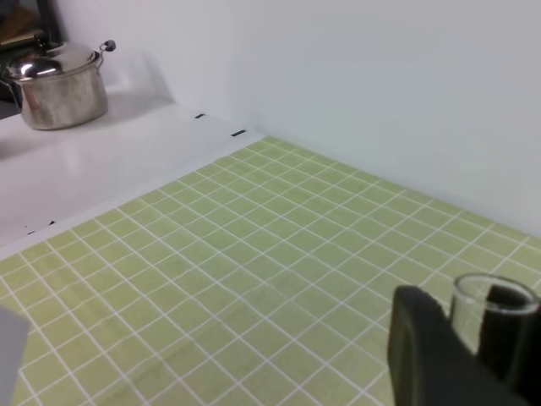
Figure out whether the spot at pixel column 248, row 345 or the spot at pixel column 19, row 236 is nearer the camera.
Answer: The spot at pixel column 248, row 345.
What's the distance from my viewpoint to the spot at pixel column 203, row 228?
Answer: Approximately 75.4cm.
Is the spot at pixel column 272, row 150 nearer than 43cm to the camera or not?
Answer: No.
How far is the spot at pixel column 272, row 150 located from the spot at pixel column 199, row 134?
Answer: Approximately 19.4cm.
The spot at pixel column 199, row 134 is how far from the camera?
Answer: Approximately 106.3cm.
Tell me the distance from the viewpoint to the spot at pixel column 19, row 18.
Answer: Approximately 147.6cm.
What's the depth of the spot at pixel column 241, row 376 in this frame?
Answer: Approximately 52.2cm.
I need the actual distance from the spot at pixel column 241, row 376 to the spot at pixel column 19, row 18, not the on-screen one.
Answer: Approximately 137.5cm.
